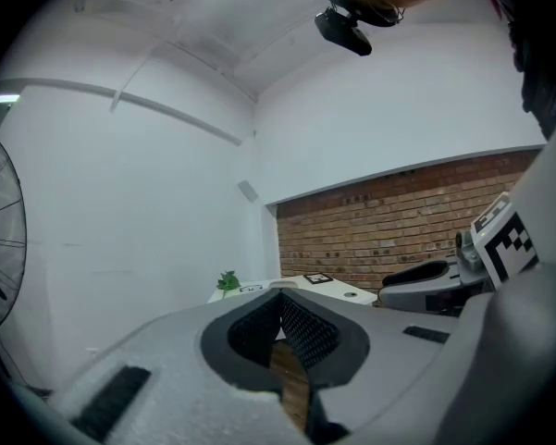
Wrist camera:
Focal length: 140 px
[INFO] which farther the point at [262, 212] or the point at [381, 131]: The point at [262, 212]
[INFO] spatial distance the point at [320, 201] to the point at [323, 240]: 0.34m
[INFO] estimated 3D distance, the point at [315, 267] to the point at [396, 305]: 1.10m
